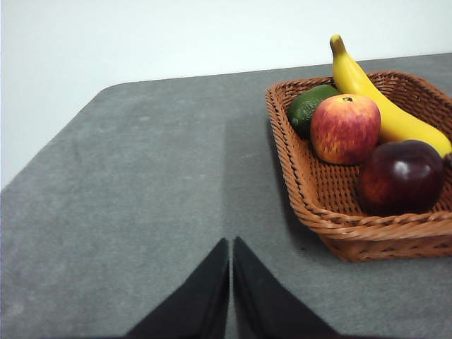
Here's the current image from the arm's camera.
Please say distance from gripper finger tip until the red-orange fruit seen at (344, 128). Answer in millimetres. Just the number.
228
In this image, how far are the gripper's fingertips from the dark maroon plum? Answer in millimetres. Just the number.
173
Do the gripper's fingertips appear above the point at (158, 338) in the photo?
yes
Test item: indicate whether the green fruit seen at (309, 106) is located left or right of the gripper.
right
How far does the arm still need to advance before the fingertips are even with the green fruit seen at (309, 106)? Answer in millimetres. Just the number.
269
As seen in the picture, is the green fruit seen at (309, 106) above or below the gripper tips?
above
